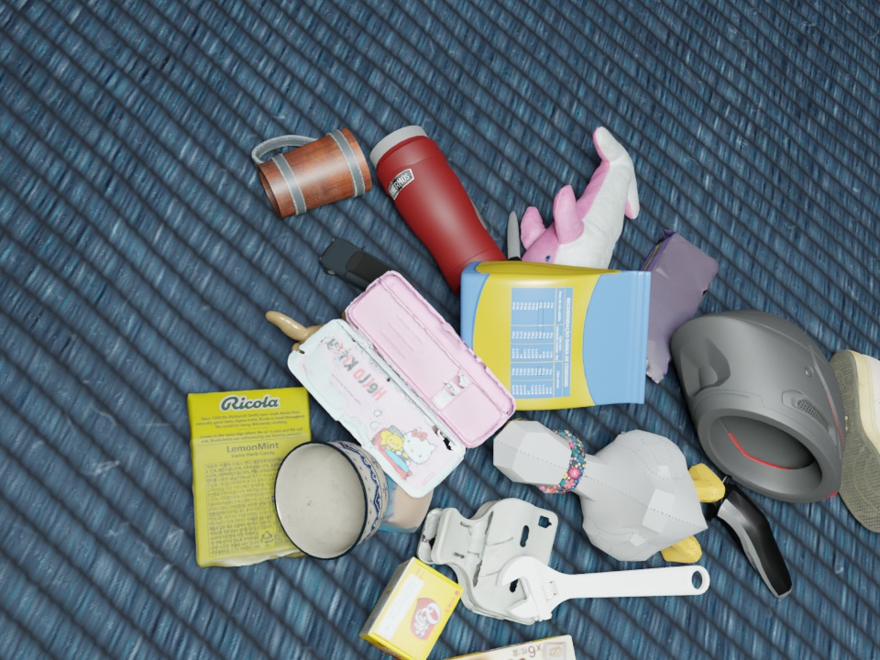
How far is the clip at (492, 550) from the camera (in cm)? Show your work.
Edges: (416, 555), (551, 555)
Actual span ≈ 14.5 cm
Span in the image = 551 − 416 = 135 px
Focal length ≈ 840 px
Distance = focal length × actual span / span in the image = 840 × 14.5 / 135 = 90.2 cm
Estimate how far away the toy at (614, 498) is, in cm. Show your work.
Edges: (517, 419), (678, 546)
Actual span ≈ 22.3 cm
Span in the image = √((678 − 517)² + (546 − 419)²) = 205 px
Distance = focal length × actual span / span in the image = 840 × 22.3 / 205 = 91.4 cm
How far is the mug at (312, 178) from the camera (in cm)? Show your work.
Edges: (261, 184), (362, 152)
Actual span ≈ 12.7 cm
Span in the image = √((362 − 261)² + (184 − 152)²) = 106 px
Distance = focal length × actual span / span in the image = 840 × 12.7 / 106 = 100.6 cm
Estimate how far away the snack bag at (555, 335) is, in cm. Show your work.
Edges: (459, 333), (648, 333)
Actual span ≈ 21.0 cm
Span in the image = 648 − 459 = 189 px
Distance = focal length × actual span / span in the image = 840 × 21.0 / 189 = 93.3 cm
